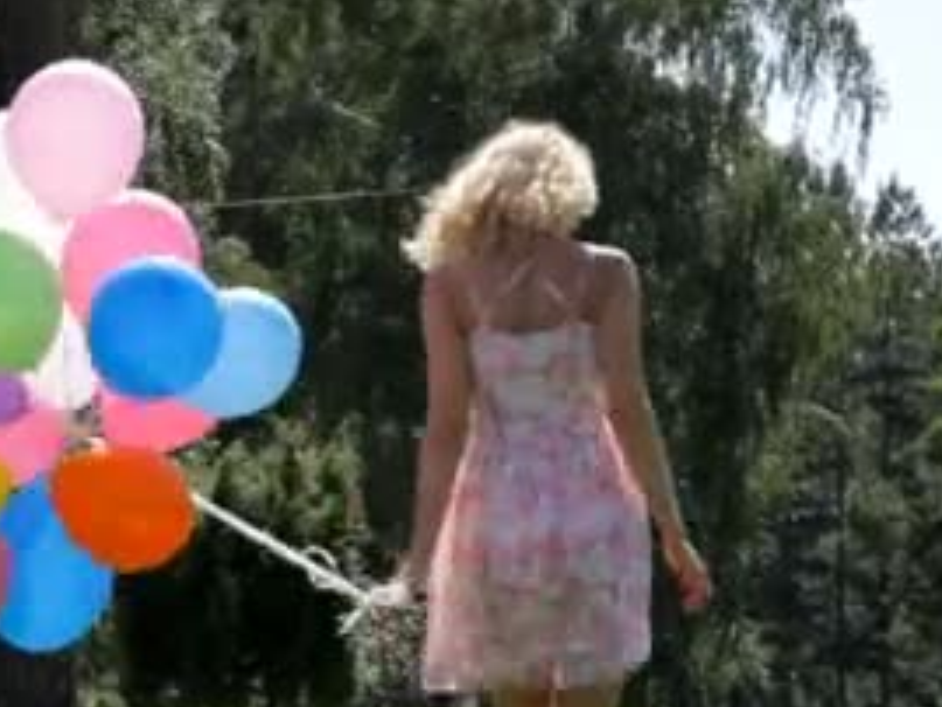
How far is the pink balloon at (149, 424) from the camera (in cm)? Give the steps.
Edge pixels: (98, 410), (215, 427)
Real size ≈ 38.4 cm
Size in the image = √((215 - 98)² + (427 - 410)²) = 118 px
Focal length ≈ 3100 px
Distance from the camera = focal length × real size / size in the image = 3100 × 38.4 / 118 = 1008.8 cm
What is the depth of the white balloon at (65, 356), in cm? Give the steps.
Edge pixels: (68, 309), (67, 411)
Real size ≈ 33.1 cm
Size in the image = √((68 - 67)² + (411 - 309)²) = 102 px
Distance from the camera = focal length × real size / size in the image = 3100 × 33.1 / 102 = 1006.0 cm
